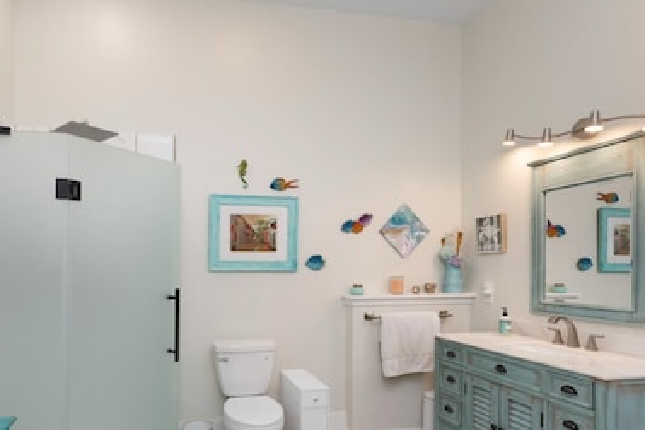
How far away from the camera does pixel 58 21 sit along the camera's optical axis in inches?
114

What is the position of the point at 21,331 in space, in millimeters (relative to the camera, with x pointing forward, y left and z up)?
(1725, 1305, -503)

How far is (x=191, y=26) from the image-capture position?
324 centimetres

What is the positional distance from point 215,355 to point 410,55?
2.76 meters

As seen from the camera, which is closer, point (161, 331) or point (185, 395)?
point (161, 331)

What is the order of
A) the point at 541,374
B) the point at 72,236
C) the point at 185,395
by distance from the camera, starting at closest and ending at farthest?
the point at 72,236
the point at 541,374
the point at 185,395

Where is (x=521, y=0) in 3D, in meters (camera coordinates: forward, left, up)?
(3.39, -1.27, 1.39)

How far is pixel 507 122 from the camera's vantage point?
3.43m

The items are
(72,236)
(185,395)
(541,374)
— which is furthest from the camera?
(185,395)

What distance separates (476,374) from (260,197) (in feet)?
5.94

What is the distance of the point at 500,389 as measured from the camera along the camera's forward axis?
251cm

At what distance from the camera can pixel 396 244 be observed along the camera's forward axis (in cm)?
363

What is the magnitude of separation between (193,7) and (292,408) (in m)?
2.83

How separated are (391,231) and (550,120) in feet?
4.02

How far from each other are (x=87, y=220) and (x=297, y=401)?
5.22ft

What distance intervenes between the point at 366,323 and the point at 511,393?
3.70 ft

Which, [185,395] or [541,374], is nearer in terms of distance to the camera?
[541,374]

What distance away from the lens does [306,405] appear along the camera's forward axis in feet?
8.40

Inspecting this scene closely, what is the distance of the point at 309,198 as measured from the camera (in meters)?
3.42

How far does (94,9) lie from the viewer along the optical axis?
299 centimetres

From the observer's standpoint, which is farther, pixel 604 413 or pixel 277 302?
pixel 277 302

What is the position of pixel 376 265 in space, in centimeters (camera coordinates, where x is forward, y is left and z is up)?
(354, -39, -40)

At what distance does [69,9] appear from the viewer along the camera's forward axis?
9.63ft
